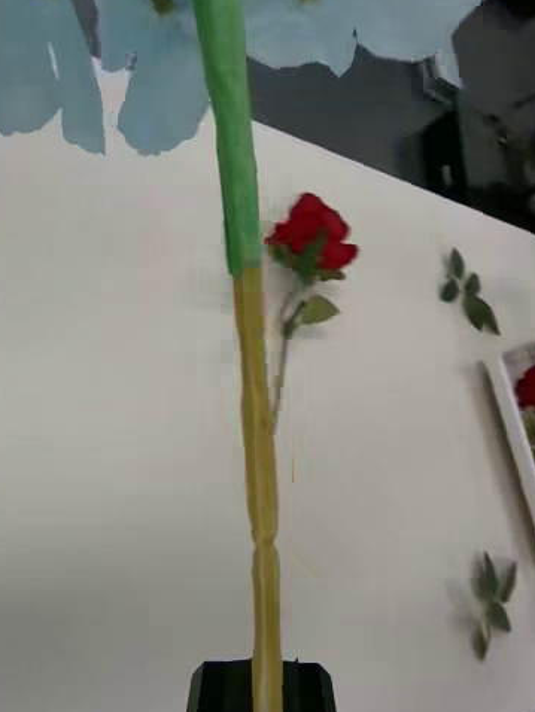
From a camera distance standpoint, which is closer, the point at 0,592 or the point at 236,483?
the point at 0,592

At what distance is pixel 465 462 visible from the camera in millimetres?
759

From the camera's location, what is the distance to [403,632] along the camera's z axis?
0.605 meters

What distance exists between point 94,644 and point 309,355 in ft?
1.129

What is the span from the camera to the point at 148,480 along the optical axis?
465mm

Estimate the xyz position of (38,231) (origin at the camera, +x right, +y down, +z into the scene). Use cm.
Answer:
(-18.0, -9.7, 46.3)

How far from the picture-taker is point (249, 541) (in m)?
0.510

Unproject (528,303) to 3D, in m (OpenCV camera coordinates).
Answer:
(0.446, -0.090, 1.004)

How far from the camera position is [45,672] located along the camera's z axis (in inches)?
14.89

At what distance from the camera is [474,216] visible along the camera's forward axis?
0.953 metres

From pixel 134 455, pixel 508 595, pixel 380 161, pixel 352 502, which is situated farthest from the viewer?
pixel 380 161

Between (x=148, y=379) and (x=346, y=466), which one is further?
(x=346, y=466)

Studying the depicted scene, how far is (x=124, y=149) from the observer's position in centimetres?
53.9

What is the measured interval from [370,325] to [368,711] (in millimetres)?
413

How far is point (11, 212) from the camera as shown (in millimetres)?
452

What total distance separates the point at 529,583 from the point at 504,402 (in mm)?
252

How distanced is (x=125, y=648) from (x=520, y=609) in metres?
0.571

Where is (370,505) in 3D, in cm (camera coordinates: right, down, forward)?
(11.0, 16.2, 62.1)

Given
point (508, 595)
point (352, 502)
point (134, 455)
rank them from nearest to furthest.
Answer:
1. point (134, 455)
2. point (352, 502)
3. point (508, 595)

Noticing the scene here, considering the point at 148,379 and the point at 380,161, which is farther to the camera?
the point at 380,161

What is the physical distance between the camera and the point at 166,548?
45.8cm

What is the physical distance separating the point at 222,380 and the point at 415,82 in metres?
2.461

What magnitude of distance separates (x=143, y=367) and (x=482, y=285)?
2.028ft
